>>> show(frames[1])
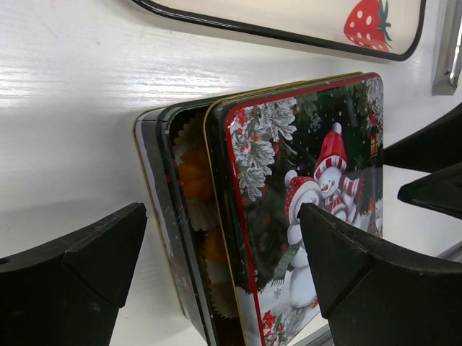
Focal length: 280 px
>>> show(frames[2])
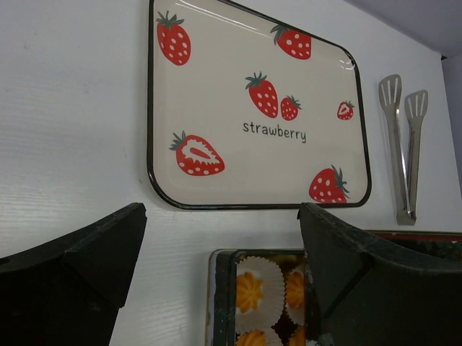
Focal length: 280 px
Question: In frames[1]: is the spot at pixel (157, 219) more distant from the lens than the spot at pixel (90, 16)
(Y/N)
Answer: Y

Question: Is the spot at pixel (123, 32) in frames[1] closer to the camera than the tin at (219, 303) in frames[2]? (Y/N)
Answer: Y

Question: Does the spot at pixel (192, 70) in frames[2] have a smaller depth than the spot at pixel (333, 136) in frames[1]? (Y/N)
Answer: N

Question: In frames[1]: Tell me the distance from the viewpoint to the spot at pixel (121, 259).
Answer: 11.6 centimeters

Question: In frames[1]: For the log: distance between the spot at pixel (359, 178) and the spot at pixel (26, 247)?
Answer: 22.3 centimeters

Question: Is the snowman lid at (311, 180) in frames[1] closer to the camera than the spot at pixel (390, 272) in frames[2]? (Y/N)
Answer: N

